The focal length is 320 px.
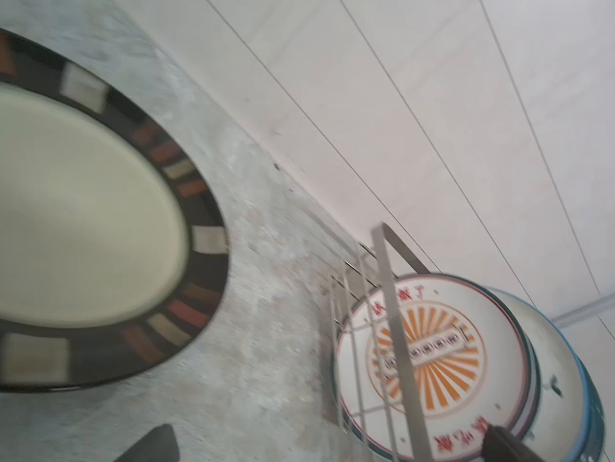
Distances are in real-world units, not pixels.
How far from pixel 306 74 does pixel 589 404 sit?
18.81 inches

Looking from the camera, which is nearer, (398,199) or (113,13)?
(113,13)

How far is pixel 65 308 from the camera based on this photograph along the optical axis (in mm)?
178

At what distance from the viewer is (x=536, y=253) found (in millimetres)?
669

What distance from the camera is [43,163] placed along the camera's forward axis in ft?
0.701

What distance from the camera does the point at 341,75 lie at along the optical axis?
0.473 metres

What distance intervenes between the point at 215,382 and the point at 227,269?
80mm

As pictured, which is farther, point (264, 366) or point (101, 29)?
point (101, 29)

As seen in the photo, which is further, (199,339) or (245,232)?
(245,232)

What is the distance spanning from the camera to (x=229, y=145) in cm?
42.5

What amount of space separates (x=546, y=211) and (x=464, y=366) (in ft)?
1.576

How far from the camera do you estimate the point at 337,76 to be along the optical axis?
475 millimetres

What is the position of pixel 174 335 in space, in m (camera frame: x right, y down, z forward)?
(-0.083, 0.062, 0.205)

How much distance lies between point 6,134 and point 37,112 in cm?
3.1

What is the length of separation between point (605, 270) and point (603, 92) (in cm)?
42.9

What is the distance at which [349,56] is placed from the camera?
0.459 metres

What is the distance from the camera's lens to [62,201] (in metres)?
0.210

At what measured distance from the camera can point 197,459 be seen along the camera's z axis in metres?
0.197

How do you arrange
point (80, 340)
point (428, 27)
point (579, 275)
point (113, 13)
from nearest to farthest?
point (80, 340) → point (113, 13) → point (428, 27) → point (579, 275)

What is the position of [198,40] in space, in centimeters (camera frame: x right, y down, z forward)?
(-14.1, -22.9, 45.1)

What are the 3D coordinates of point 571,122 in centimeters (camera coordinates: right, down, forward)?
(42.1, -15.9, 50.2)

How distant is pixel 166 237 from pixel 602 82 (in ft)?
2.026

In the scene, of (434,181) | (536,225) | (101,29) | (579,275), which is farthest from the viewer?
(579,275)
